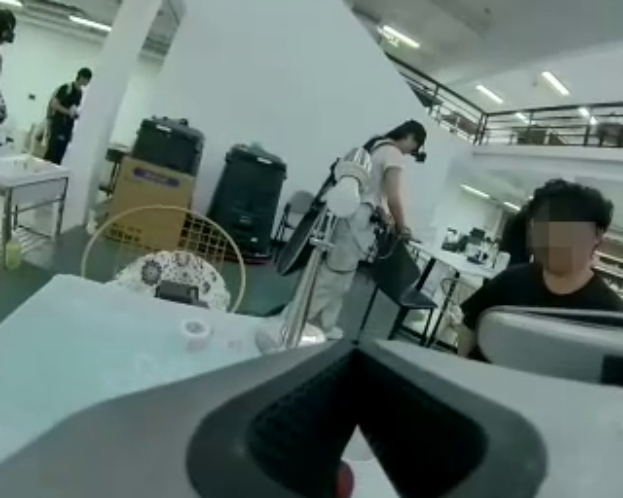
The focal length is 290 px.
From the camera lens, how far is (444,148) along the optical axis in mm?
3647

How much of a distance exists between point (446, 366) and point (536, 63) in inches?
236.27

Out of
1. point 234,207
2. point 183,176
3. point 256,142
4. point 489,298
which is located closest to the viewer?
point 489,298

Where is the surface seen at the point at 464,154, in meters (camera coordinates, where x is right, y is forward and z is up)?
(2.826, 4.778, 1.702)

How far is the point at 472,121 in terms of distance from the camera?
4.923 m

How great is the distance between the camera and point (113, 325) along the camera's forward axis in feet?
1.634

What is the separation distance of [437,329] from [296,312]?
1716mm

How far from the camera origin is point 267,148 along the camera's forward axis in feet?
9.958

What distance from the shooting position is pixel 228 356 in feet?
1.788

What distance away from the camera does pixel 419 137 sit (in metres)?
1.598

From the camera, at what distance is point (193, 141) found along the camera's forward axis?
2301 mm

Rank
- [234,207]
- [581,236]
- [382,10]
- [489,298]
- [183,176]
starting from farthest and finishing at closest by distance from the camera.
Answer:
1. [382,10]
2. [234,207]
3. [183,176]
4. [489,298]
5. [581,236]

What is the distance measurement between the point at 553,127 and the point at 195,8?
5746mm

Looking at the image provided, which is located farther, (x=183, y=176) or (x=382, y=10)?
(x=382, y=10)

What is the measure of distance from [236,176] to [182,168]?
46.4 cm

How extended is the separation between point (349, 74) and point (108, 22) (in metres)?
3.823

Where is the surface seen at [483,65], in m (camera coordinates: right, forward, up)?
(3.421, 4.513, 3.628)

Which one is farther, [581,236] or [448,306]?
[448,306]

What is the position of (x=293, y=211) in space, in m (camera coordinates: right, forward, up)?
(-0.205, 3.191, 0.408)

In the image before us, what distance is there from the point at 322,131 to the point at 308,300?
2.910 metres

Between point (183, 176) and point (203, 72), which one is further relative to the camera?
point (203, 72)

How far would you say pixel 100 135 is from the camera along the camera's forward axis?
77.11 inches

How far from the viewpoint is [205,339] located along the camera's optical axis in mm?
540
